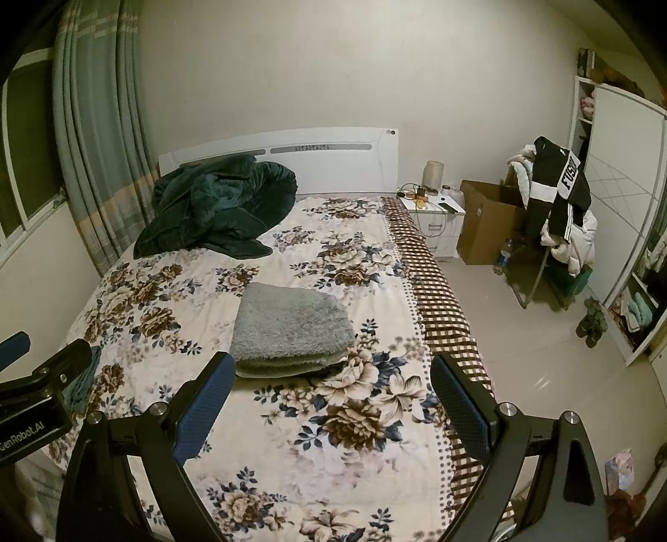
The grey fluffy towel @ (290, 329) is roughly 12.4 in across.
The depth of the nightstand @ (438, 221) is 62.2 in.
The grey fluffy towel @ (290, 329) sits 25.6 in from the camera.
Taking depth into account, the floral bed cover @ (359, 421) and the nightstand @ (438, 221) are 54.6 in apart.
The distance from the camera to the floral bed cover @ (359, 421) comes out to 23.8 in.
